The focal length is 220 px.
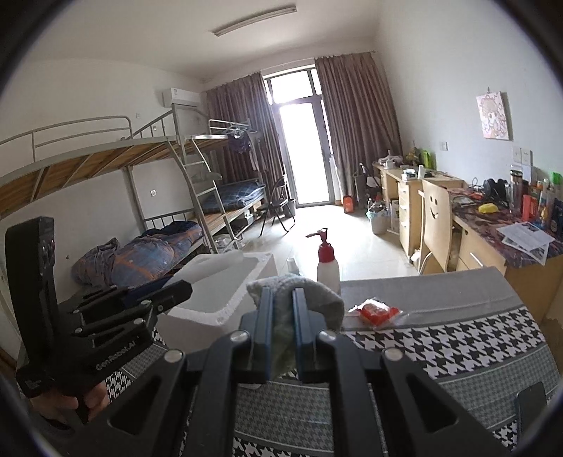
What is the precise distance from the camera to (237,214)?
278.4cm

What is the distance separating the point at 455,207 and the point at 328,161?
298.4cm

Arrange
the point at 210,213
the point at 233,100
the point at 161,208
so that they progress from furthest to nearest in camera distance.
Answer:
the point at 233,100 → the point at 210,213 → the point at 161,208

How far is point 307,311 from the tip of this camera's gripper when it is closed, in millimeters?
35

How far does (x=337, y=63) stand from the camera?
2.577 metres

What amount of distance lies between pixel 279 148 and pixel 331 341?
3710mm

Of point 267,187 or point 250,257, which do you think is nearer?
point 250,257

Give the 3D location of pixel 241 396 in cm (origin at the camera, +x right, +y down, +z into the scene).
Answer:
(-6.2, 24.1, 26.4)

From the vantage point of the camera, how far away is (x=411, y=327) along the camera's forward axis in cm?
31.3

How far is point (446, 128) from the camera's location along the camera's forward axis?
131.4cm

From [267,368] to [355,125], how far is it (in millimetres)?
3670

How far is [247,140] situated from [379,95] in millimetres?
2257

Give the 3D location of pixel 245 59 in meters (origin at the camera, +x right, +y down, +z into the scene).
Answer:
(-0.646, -3.187, 2.777)

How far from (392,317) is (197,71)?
14.265 ft

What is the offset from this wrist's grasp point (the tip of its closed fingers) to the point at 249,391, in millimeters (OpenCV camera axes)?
(-51, 200, 142)

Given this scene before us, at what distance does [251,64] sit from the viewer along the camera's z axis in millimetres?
2894

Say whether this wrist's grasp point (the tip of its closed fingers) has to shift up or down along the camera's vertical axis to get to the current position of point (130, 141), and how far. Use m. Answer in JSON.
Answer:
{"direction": "up", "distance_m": 0.764}

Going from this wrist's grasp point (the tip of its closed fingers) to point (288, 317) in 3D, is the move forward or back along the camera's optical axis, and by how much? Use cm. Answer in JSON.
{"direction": "back", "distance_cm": 2.2}

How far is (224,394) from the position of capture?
0.150 ft

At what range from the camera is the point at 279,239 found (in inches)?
109.02

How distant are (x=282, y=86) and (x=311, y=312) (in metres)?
4.102

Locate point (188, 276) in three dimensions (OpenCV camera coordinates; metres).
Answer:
(-0.086, 0.034, 0.185)

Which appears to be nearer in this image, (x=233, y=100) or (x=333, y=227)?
(x=333, y=227)

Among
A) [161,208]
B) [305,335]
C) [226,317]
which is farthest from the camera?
[161,208]

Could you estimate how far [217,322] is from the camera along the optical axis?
21.8cm

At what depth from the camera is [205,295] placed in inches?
15.53

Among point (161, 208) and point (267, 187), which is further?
point (267, 187)
